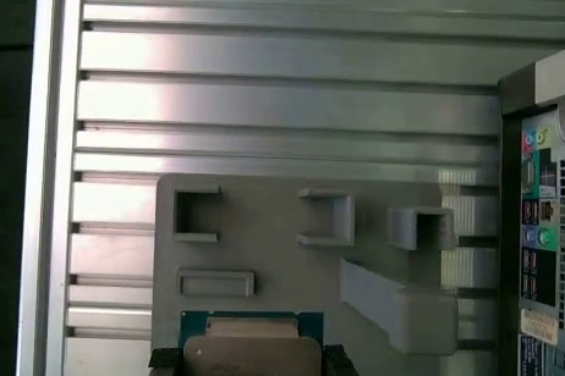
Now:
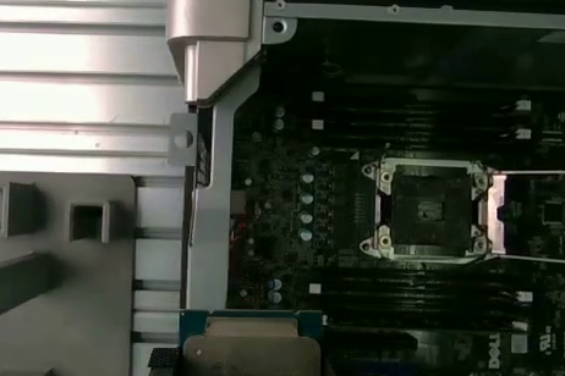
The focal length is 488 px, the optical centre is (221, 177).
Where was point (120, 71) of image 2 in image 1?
[436, 77]
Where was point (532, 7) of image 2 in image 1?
out of view
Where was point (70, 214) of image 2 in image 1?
[430, 224]
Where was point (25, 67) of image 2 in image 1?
[337, 71]
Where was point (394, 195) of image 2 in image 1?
out of view
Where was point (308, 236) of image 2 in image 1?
out of view
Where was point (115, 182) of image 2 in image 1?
[437, 191]
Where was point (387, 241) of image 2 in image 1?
out of view
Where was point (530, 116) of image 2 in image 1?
out of view
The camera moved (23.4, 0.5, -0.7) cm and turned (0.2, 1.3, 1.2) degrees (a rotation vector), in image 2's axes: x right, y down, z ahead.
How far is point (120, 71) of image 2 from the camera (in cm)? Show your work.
In image 1: (436, 77)
Lens distortion: small
Without the rotation = (436, 77) rotated by (-0.2, -1.3, -1.2) degrees = (421, 75)
Disparity in x = 421 − 120 = 301 px
Pixels from centre = 421 − 221 = 200 px
Depth = (focal length × move right − pixels from centre × move ahead) / disparity = (488 × 23.4 − 200 × (-0.7)) / 301 = (11419.2 − (-140)) / 301 = 11559.2 / 301 = 38.4 cm
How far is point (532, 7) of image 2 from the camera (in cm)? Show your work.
In image 1: out of view, so can't triangulate
Depth by eye ≈ 21.0 cm
